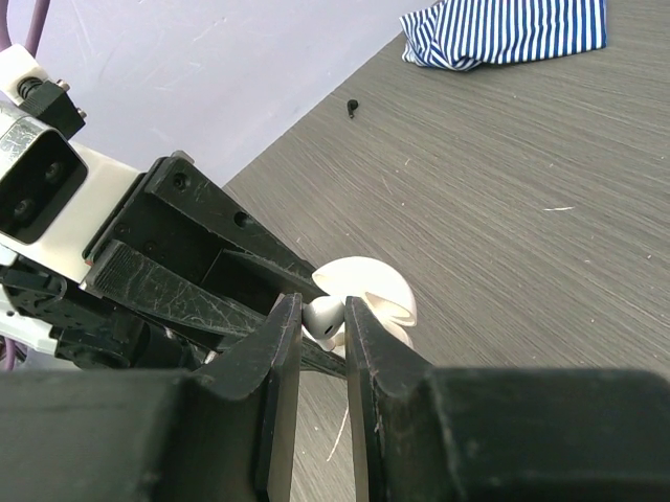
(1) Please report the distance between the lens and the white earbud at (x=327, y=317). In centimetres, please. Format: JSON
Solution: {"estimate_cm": 15.8}
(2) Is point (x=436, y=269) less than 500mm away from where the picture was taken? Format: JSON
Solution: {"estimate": true}
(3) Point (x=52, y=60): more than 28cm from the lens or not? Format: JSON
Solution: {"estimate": true}
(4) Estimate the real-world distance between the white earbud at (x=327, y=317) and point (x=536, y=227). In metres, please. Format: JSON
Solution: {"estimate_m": 0.300}
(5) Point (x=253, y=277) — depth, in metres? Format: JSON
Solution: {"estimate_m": 0.227}
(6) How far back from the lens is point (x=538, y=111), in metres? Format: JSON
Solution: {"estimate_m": 0.454}
